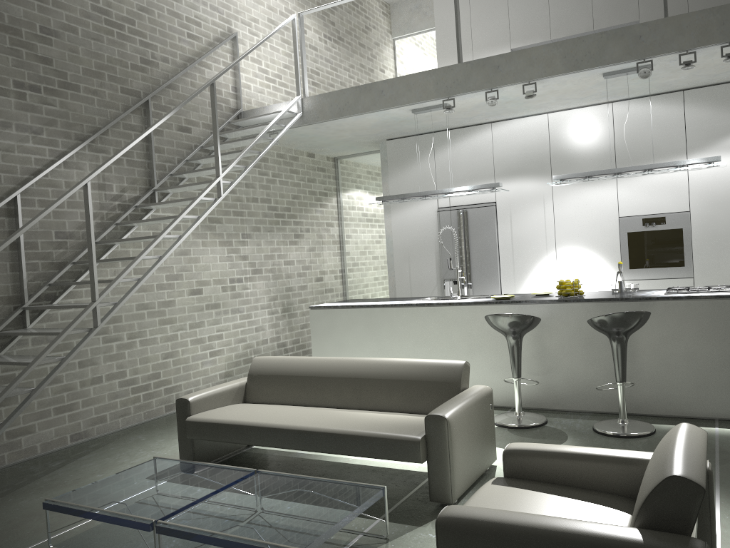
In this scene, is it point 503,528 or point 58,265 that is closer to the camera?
point 503,528

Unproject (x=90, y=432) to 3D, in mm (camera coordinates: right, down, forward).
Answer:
(-2436, 1406, 5604)

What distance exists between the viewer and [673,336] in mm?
5054

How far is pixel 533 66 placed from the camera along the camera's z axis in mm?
5874

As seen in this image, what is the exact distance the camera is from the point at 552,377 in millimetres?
5536

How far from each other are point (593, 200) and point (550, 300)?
2134 mm

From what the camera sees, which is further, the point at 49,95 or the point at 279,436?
the point at 49,95

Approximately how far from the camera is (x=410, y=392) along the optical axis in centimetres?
428

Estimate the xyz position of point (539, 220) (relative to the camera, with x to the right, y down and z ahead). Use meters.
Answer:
(2.04, -0.63, 7.40)

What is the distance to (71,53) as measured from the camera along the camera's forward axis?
5.62 m

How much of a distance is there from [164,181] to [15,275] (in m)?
1.81

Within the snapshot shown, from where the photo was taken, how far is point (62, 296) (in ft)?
17.6

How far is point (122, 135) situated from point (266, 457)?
3.41 m

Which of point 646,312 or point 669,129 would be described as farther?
point 669,129

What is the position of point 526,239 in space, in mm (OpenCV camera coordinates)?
(1911, -409, 7483)

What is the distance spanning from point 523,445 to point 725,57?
4.09 meters

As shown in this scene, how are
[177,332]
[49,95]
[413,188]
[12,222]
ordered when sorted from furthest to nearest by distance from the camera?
1. [413,188]
2. [177,332]
3. [49,95]
4. [12,222]

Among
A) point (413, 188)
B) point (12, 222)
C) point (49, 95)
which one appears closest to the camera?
point (12, 222)

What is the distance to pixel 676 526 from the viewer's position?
192cm

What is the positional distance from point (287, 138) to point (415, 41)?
459 centimetres

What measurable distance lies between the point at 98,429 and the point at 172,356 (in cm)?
106

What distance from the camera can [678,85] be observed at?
6476mm

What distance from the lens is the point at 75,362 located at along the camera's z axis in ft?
18.1
